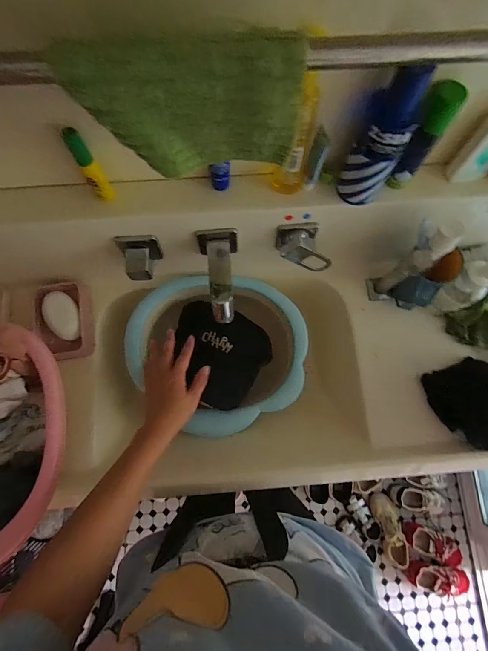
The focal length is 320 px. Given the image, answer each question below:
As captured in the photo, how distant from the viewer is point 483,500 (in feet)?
3.871

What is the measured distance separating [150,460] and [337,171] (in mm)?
449

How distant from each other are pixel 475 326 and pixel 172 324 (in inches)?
21.02

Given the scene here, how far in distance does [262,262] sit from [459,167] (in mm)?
383

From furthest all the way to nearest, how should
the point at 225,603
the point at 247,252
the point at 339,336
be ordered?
the point at 247,252 → the point at 339,336 → the point at 225,603

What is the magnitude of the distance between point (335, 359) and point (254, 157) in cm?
41.1

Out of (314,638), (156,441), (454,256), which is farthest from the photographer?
(454,256)

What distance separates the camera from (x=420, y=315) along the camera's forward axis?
0.570 metres

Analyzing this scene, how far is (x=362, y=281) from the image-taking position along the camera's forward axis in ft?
1.940

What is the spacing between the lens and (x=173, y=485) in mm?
481

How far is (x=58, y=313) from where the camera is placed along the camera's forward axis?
21.70 inches

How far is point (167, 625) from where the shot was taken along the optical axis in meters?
0.236

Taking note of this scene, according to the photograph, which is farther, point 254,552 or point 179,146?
point 254,552

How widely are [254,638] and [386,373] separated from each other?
17.13 inches

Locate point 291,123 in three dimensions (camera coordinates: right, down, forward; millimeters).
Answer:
(40, -170, 269)

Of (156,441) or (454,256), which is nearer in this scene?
(156,441)

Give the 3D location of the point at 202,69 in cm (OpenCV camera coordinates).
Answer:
(-3.0, -18.3, 22.9)

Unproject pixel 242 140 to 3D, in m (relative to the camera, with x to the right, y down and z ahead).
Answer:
(-0.002, -0.166, 0.288)

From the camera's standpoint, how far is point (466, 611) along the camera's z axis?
1.184m

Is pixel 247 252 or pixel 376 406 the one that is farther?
pixel 247 252

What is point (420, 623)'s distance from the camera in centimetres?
119.4

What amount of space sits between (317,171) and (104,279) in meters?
0.474

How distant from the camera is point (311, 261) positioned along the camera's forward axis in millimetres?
515
